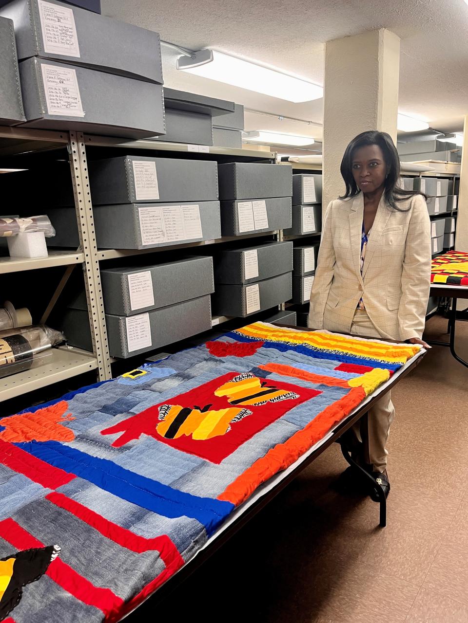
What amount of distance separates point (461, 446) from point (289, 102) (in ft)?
11.9

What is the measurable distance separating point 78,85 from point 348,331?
1.38 metres

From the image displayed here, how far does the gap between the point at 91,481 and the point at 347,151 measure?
1579 mm

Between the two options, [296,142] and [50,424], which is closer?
[50,424]

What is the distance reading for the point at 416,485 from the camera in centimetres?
218

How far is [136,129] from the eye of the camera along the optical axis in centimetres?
158

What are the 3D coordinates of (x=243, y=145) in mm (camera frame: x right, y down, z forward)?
(64, -1125, 3137)

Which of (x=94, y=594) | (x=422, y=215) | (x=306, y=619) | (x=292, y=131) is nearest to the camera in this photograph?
(x=94, y=594)

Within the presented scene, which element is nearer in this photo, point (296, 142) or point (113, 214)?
point (113, 214)

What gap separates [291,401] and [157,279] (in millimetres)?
796

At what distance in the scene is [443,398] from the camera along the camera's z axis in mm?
3125

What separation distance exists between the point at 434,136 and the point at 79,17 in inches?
273

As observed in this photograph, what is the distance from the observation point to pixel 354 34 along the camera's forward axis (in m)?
2.84

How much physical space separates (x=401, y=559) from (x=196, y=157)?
2.05 m

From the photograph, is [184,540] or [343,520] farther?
[343,520]

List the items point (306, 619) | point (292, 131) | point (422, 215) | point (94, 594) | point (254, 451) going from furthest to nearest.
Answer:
point (292, 131) > point (422, 215) > point (306, 619) > point (254, 451) > point (94, 594)

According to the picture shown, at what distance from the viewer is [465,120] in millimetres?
5594

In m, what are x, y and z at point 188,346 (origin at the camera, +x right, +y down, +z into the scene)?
(-0.24, 0.18, 2.45)

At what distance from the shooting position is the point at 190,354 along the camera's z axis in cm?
180

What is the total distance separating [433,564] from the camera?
169 cm

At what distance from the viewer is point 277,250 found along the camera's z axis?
2584mm

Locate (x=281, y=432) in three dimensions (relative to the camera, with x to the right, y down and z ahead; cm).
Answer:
(12, 31, 117)

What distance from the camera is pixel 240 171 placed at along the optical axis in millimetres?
2230
